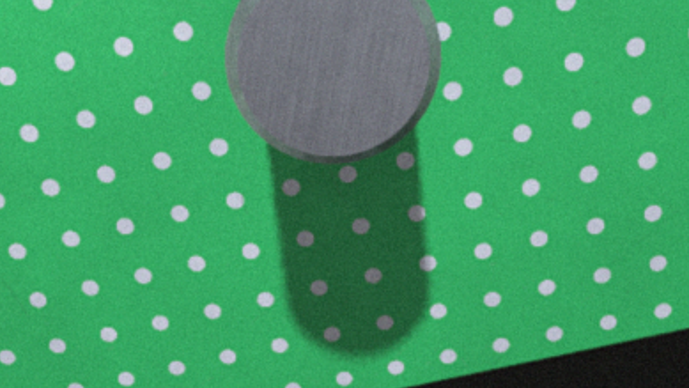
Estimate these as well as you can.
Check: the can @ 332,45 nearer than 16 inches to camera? yep
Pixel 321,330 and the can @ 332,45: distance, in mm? 209 millimeters
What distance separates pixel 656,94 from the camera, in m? 0.403 meters
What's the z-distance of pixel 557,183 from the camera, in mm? 417 millimeters
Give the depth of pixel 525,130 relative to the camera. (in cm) 40.6 centimeters
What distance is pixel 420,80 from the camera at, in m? 0.271 meters
